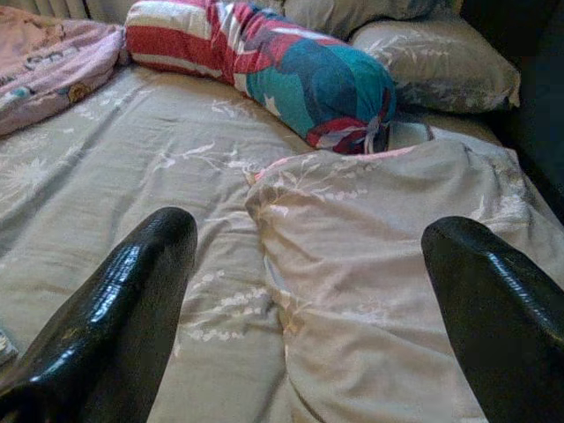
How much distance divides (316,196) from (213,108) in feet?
1.579

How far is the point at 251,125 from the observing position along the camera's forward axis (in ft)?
2.638

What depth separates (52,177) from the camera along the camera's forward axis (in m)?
0.636

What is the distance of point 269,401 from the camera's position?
0.380 metres

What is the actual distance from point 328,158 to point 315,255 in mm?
181

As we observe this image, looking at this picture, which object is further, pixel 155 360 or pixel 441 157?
pixel 441 157

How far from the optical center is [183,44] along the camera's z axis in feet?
3.004

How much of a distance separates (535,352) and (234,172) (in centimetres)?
64.6

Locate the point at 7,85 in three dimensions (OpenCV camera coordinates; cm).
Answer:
(-63.0, -28.5, 79.4)

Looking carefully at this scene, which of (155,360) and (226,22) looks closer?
(155,360)

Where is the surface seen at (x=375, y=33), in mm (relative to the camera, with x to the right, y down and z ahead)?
(218, -435, 856)

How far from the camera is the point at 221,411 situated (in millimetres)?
370

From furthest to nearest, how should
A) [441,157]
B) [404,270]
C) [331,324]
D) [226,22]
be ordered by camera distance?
[226,22] > [441,157] > [404,270] > [331,324]

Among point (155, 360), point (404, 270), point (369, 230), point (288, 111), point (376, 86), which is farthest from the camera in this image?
point (288, 111)

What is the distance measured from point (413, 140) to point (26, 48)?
42.21 inches

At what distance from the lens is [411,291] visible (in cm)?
37.1

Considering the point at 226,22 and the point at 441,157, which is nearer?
the point at 441,157

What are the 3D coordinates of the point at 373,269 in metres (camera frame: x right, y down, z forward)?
(0.096, 0.063, 0.393)

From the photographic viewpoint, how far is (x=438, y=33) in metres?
0.827

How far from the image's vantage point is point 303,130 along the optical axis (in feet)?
2.376

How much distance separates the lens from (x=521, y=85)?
0.792 meters

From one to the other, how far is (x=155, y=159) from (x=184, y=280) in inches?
25.86
